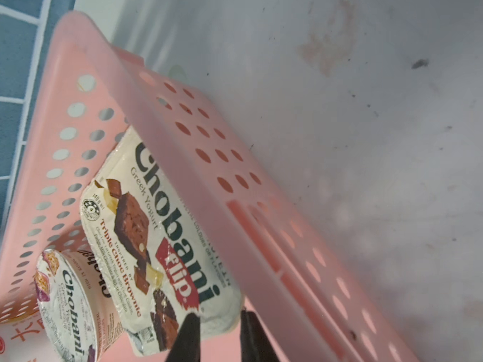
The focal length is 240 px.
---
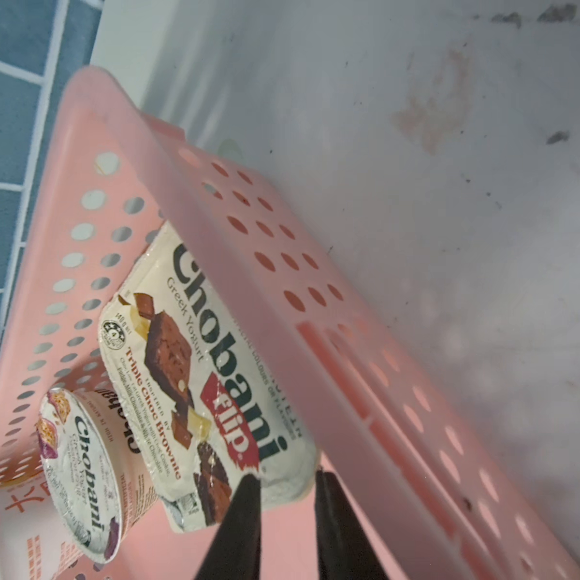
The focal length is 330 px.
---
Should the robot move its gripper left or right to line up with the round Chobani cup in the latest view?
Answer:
left
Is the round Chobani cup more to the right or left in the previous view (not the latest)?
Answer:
left
